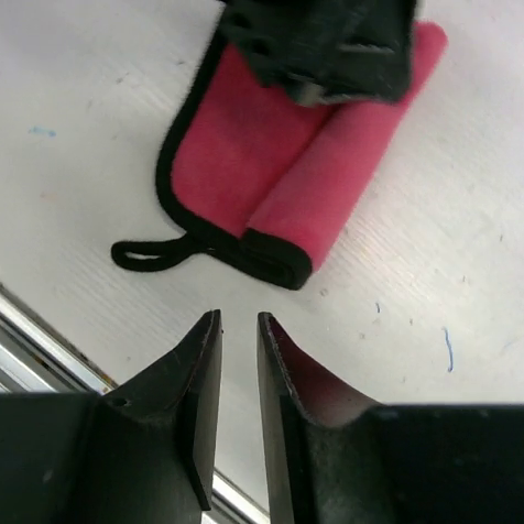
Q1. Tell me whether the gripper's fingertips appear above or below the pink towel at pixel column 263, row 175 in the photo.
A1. Below.

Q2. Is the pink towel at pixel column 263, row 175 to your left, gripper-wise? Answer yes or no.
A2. No.

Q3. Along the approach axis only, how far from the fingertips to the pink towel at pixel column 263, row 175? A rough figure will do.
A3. Approximately 0.10 m.

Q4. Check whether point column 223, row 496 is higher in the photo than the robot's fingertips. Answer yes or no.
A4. No.

